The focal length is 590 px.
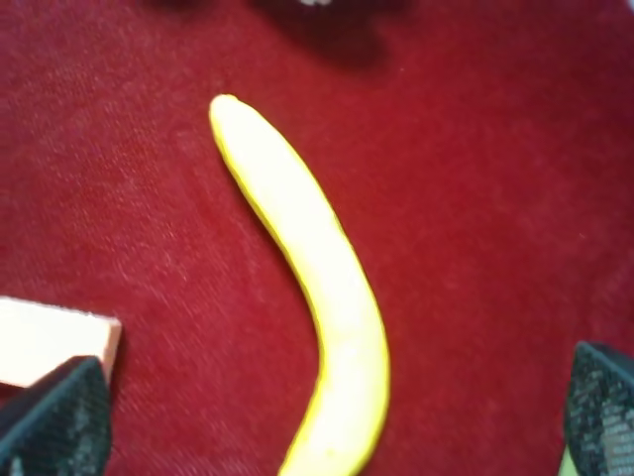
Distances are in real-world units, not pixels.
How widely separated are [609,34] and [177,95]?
252mm

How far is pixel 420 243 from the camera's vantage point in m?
0.32

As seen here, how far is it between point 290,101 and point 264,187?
0.07 metres

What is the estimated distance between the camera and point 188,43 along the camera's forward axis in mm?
319

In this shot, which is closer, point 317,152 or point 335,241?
point 335,241

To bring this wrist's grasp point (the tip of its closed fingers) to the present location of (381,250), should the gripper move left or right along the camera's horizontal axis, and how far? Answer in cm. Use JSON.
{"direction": "right", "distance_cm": 3.1}

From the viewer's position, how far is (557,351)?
321 mm

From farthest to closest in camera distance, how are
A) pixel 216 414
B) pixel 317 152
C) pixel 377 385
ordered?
pixel 317 152 > pixel 216 414 > pixel 377 385

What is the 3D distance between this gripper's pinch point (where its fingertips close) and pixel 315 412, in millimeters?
163

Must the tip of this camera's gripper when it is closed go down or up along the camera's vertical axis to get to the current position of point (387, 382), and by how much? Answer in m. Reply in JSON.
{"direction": "down", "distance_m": 0.035}

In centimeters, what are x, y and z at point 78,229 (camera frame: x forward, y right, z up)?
(29.8, -11.7, 0.6)

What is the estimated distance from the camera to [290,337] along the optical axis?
0.997 ft

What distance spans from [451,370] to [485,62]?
17.2 cm

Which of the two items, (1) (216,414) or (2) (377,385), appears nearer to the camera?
(2) (377,385)

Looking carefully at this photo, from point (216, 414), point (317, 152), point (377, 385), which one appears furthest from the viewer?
point (317, 152)

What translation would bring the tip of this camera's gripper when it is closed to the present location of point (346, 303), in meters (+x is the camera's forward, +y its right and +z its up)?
(0.153, 0.009, 0.002)

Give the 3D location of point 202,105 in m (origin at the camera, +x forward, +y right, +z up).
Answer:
(0.315, -0.059, 0.072)

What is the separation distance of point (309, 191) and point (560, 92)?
0.549 ft

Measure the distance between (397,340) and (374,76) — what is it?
144 mm

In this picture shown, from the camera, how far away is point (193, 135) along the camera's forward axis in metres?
0.31

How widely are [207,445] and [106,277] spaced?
0.10 metres

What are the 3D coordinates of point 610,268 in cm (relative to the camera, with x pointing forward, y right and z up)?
(33.2, 16.2, -1.5)

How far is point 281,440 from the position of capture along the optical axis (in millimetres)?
296

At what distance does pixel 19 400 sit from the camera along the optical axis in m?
0.10

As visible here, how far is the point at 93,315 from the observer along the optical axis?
270mm

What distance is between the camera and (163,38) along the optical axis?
317mm

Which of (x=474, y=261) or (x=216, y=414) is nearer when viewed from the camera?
(x=216, y=414)
